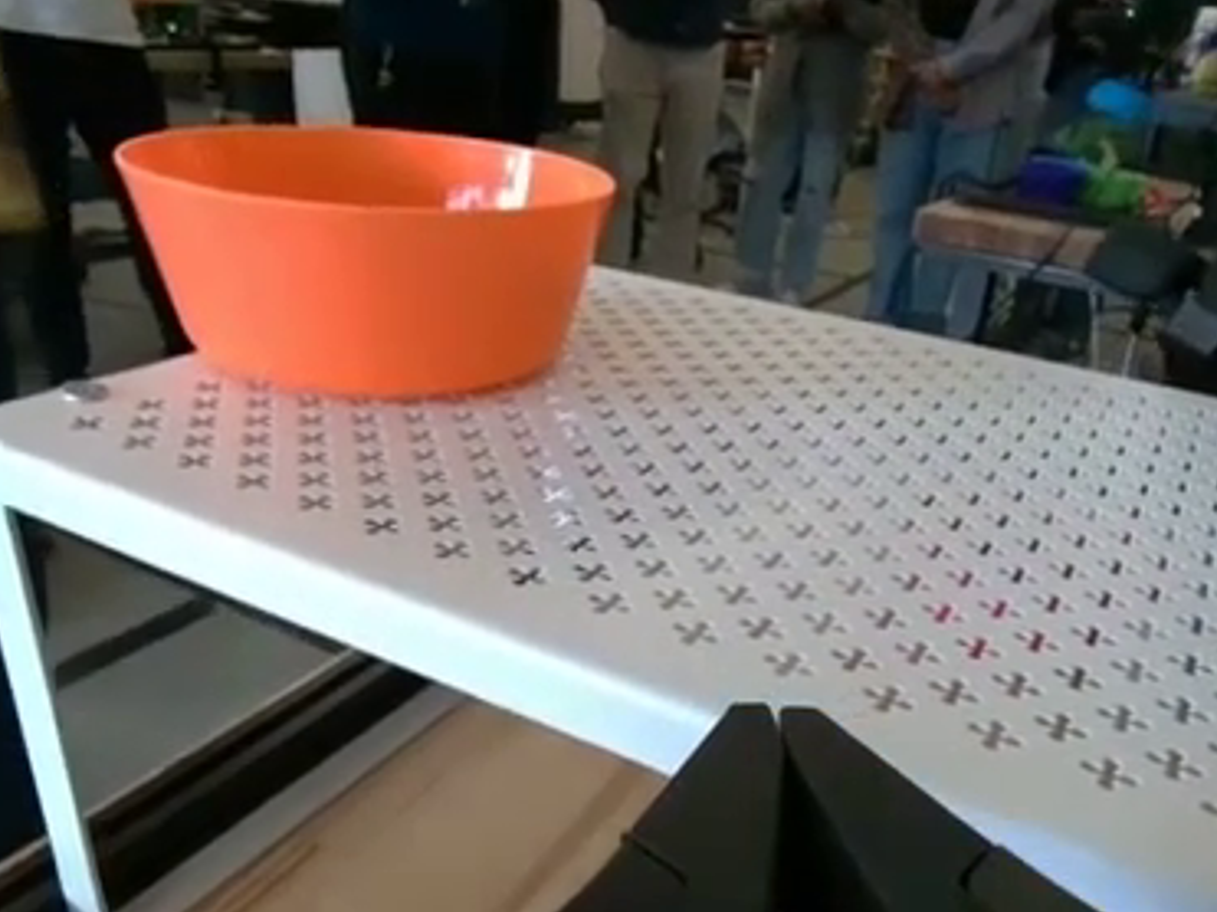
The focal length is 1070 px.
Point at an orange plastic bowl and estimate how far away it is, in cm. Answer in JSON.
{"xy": [352, 290], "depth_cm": 23.9}
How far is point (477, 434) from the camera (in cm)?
24.4
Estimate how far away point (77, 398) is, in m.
0.243
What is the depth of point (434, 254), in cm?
23.9
